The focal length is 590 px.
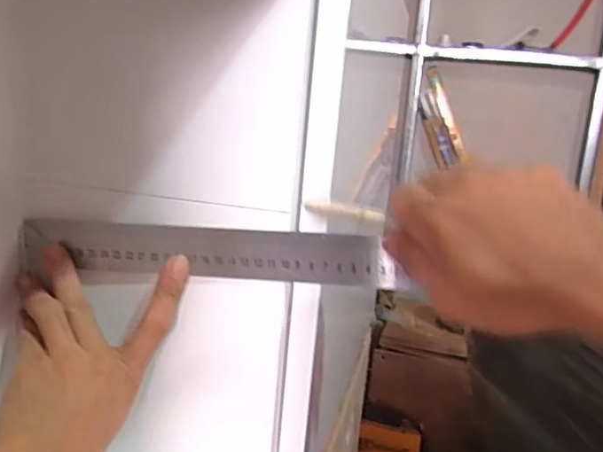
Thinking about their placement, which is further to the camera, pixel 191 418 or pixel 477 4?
pixel 477 4

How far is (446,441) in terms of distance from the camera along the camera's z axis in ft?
5.161

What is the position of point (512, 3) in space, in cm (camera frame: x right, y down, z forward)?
(68.5, -71.8, 194.6)

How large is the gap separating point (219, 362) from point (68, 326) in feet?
0.384

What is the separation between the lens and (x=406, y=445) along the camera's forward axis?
1.583 metres

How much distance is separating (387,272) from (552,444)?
665 mm

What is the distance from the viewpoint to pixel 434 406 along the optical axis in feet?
5.221

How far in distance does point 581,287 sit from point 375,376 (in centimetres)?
143.1

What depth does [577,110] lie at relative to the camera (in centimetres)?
194.2

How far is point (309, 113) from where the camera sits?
1.381ft

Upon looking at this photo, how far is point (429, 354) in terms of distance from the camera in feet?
5.265

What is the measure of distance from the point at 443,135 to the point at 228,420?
1.728 m

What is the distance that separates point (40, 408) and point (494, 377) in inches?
35.78

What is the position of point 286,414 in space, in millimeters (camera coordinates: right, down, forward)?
(-12, 151, 470)

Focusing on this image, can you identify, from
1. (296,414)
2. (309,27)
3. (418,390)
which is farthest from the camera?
(418,390)

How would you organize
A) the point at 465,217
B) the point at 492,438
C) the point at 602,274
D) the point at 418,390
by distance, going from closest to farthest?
the point at 602,274 → the point at 465,217 → the point at 492,438 → the point at 418,390

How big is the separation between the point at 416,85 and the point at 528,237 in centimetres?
182.2

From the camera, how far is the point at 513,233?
0.966 ft

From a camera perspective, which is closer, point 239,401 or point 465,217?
point 465,217

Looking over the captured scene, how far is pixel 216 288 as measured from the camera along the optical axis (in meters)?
0.451

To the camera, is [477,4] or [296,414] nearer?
[296,414]

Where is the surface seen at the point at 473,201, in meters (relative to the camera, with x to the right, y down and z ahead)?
(0.090, -0.013, 0.310)

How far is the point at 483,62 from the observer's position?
205.7cm
